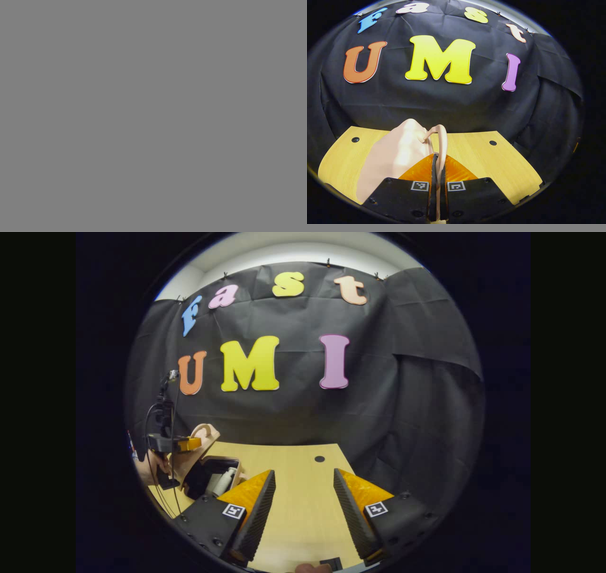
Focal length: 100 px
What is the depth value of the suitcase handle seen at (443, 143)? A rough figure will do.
Around 11 cm.
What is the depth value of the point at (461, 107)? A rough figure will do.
Around 58 cm.
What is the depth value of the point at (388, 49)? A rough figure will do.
Around 33 cm.
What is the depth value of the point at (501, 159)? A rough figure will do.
Around 46 cm.
